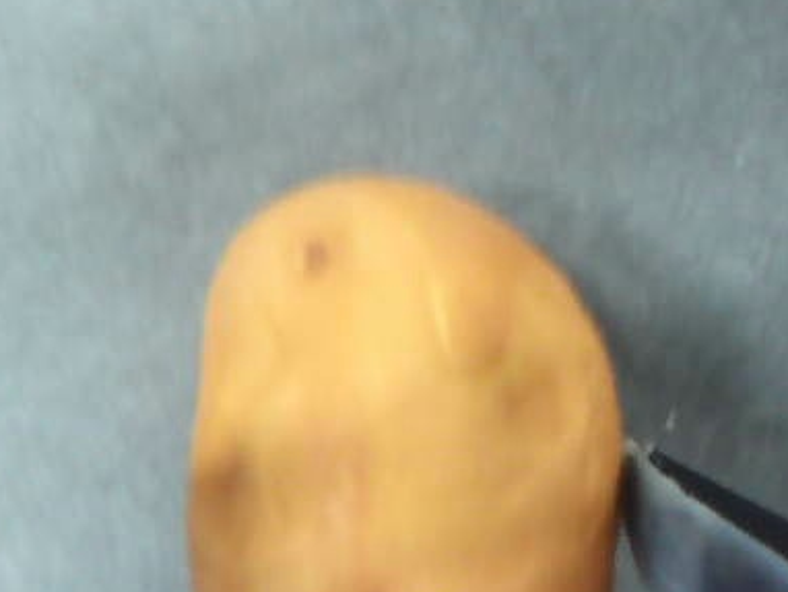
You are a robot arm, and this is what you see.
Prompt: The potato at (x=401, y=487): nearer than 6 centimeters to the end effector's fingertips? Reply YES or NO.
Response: YES

